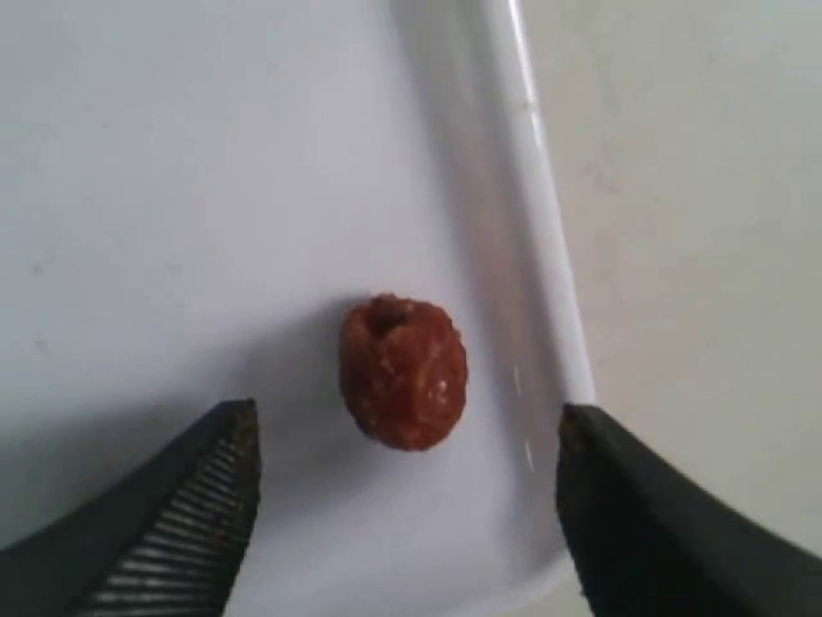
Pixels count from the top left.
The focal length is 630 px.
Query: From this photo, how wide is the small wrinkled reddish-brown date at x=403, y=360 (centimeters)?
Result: My estimate is 2.4 centimeters.
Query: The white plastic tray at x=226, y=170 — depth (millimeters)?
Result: Estimated at 116 millimeters.
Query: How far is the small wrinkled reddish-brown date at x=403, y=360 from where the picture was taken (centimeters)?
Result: 11.1 centimeters.
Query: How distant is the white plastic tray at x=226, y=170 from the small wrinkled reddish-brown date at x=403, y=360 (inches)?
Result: Somewhere around 1.9 inches.
